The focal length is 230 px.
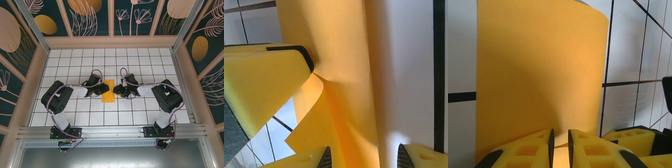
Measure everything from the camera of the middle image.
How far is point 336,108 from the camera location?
12.2 cm

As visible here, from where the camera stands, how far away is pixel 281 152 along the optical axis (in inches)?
9.57

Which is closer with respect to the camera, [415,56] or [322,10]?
[415,56]

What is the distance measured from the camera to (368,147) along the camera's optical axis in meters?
0.109

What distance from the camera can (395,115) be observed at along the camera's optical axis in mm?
94

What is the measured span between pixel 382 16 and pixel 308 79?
69 mm

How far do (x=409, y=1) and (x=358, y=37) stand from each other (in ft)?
0.084

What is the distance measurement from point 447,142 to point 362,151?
4.5 cm

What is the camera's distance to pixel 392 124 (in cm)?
9.7

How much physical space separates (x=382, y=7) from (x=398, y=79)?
0.027 meters

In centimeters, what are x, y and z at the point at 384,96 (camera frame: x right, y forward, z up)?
(2.0, 9.6, -0.5)

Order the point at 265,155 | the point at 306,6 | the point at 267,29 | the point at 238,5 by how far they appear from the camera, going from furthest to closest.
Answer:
the point at 265,155 > the point at 238,5 > the point at 267,29 > the point at 306,6

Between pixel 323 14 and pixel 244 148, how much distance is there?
366mm

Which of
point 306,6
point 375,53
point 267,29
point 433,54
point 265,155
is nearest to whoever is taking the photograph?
point 433,54

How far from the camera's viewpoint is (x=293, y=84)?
0.111m

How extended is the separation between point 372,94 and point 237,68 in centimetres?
5.6

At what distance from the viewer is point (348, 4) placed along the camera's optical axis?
9.2 centimetres

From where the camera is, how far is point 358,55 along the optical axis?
96 mm

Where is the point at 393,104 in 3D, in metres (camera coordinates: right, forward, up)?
(0.023, 0.093, -0.008)

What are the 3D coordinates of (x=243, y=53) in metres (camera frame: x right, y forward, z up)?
(-0.041, 0.108, 0.014)

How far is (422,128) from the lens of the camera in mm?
84

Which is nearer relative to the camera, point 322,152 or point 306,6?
point 322,152

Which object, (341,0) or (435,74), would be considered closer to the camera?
(435,74)
